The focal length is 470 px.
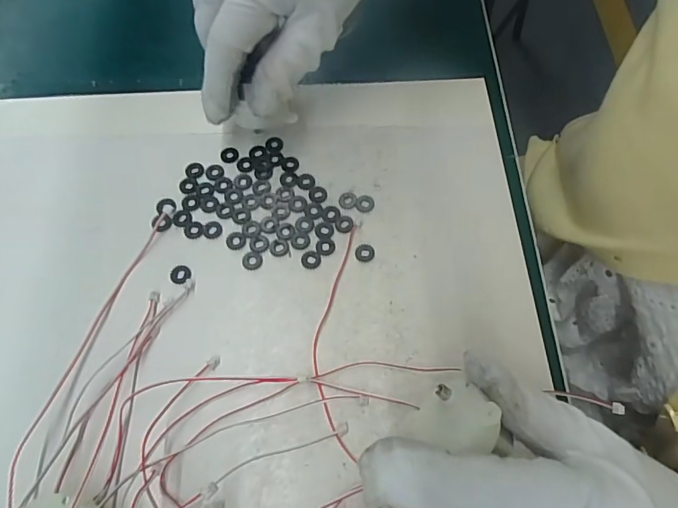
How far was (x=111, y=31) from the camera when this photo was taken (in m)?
0.336

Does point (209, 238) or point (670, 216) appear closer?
point (670, 216)

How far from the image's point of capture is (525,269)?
0.256m

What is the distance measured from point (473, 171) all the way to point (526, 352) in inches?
4.29

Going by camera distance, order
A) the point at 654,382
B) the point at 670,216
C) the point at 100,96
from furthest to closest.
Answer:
the point at 100,96 → the point at 654,382 → the point at 670,216

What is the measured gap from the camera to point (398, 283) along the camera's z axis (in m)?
0.252

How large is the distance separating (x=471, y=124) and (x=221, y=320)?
191mm

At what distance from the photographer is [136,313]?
0.247 m

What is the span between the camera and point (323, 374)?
0.234 meters

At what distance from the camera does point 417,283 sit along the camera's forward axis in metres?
0.252

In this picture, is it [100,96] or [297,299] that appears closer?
[297,299]

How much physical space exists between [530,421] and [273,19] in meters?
0.216

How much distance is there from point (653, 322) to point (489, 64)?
0.191 m

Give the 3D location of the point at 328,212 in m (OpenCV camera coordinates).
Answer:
(-0.006, -0.024, 0.271)

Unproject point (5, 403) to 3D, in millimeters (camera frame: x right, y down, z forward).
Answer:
(-158, 71, 232)

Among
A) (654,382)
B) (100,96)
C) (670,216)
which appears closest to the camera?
(670,216)

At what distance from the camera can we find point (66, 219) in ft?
0.899

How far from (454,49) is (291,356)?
232mm

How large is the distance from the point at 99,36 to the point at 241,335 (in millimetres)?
240

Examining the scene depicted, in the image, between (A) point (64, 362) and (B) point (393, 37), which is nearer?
(A) point (64, 362)

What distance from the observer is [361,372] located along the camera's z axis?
0.235 metres

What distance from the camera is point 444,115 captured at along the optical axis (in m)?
0.297

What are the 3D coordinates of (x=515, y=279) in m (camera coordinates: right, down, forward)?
(0.097, 0.014, 0.254)
